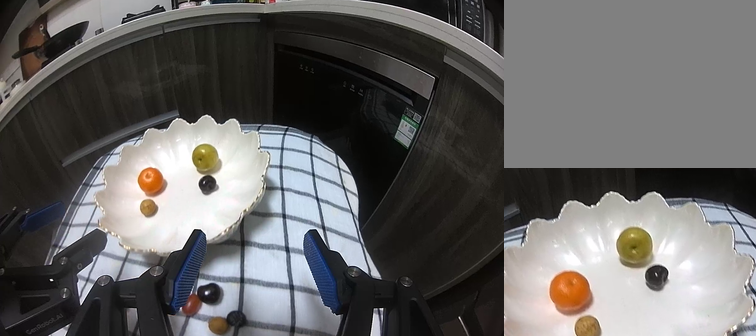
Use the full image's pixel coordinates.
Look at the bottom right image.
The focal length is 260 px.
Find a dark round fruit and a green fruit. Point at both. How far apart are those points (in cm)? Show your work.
Dark round fruit: at (656, 277), depth ≈ 30.2 cm
Green fruit: at (633, 245), depth ≈ 32.2 cm
Gap in the image plane ≈ 4.8 cm
Depth gap = 32.2 − 30.2 = 2.0 cm
Total distance = √(gap in the image plane² + depth gap²) = √(4.8² + 2.0²) = 5.2 cm
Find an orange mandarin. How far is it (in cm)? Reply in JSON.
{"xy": [570, 291], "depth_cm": 27.8}
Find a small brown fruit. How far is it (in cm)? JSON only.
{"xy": [587, 329], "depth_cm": 25.6}
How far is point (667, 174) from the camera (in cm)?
71.3
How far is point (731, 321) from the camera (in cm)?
22.4
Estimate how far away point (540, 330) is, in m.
0.27
